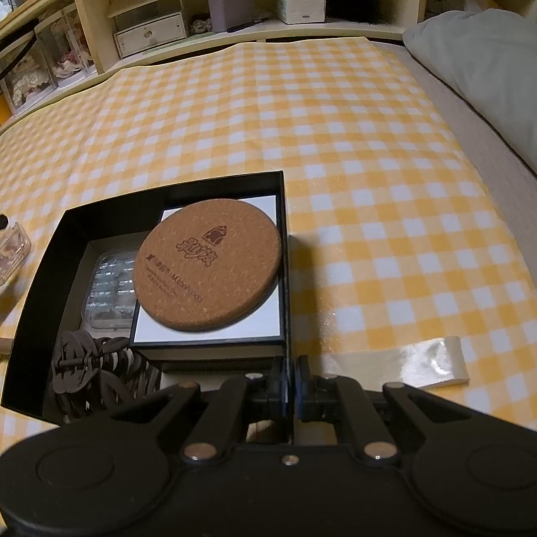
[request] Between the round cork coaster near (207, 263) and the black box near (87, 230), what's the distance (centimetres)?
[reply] 15.0
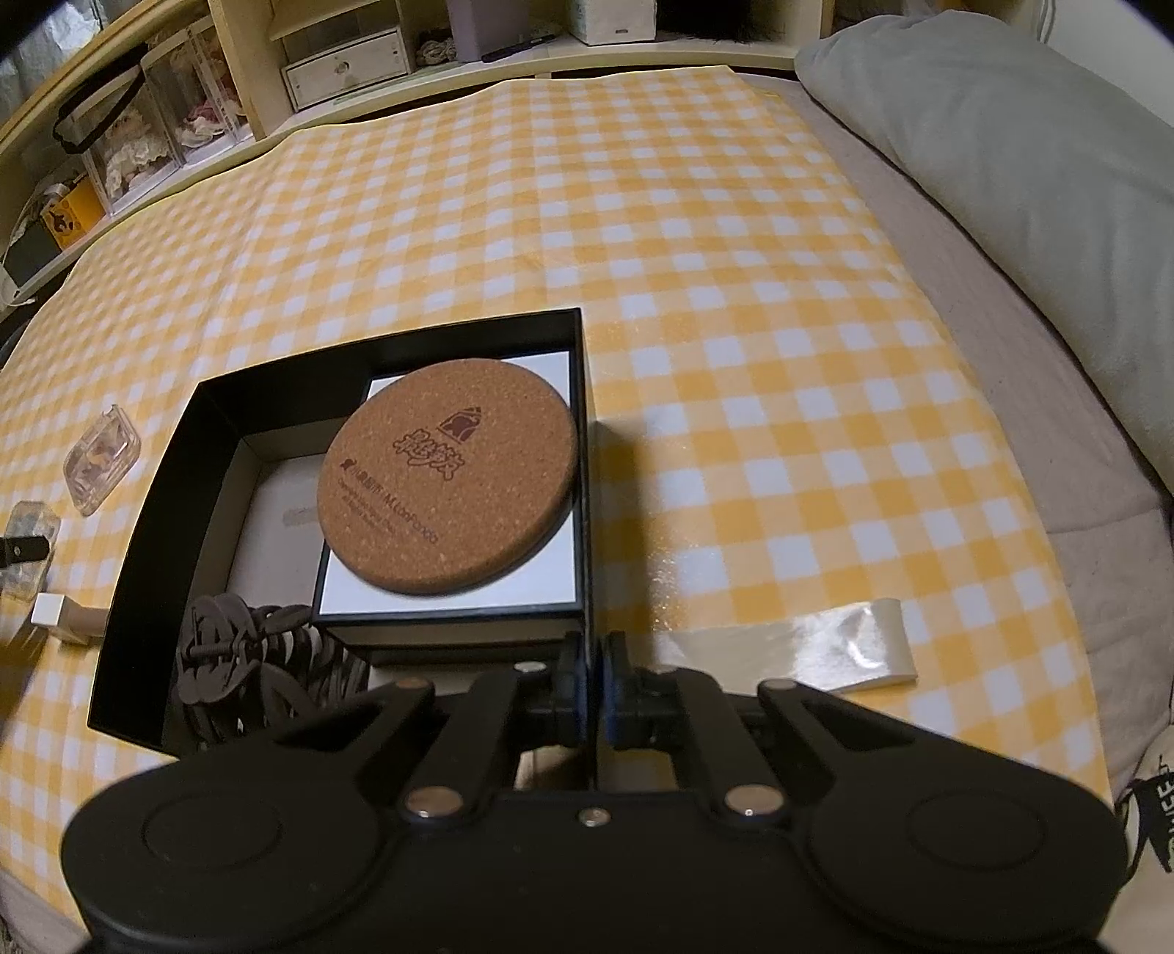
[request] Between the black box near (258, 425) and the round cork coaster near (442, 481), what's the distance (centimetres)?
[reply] 14.3
